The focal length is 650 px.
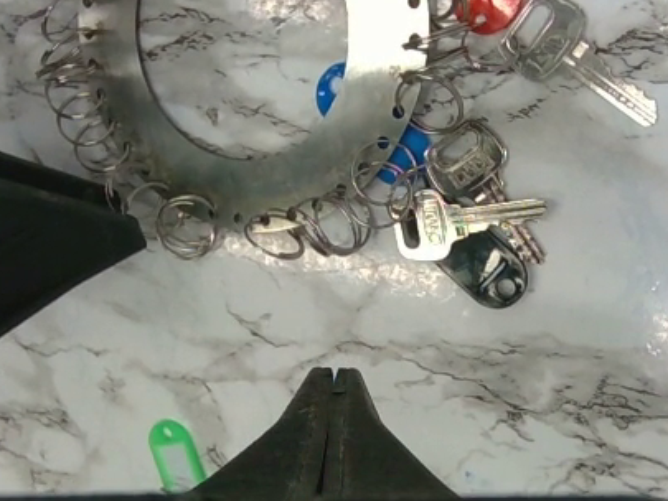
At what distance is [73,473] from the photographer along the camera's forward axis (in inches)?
13.07

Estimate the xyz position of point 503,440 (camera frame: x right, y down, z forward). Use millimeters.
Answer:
(64, 72, 237)

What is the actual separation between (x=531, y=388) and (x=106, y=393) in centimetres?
19.8

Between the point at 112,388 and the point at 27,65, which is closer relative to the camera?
the point at 27,65

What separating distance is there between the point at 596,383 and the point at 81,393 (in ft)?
0.772

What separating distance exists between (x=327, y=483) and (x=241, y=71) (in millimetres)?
189

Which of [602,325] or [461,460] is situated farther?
[461,460]

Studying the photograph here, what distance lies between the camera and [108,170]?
10.80 inches

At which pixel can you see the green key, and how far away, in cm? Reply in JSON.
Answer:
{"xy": [172, 454], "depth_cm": 29.9}

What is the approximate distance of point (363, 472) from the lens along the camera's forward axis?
84 mm

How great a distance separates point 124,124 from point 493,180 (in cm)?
14.8

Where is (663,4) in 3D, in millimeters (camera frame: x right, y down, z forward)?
(95, -71, 186)

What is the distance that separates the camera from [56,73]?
27.2 centimetres

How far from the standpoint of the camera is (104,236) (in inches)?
9.06

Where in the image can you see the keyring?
[243, 182]

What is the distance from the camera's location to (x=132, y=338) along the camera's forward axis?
29.3 cm

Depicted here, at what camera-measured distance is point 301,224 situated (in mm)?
247

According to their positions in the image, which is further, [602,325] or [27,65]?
[27,65]

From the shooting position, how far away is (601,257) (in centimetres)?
20.9
